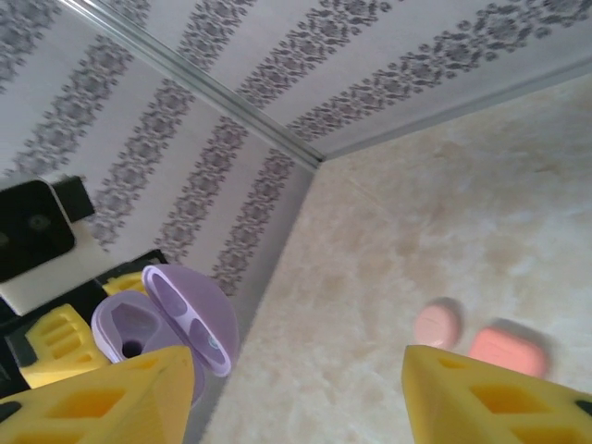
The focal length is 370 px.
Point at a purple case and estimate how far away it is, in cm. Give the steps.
Location: (186, 310)
Edge pixels: (113, 296), (235, 357)
Size in pixels = sqrt((235 - 113)^2 + (357 - 296)^2) = 136 px
Physical size ≈ 4.9 cm
Distance from the camera = focal length * physical size / size in pixels = 370 * 4.9 / 136 = 13.3 cm
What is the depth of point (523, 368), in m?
0.280
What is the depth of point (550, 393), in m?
0.066
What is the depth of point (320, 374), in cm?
50.2
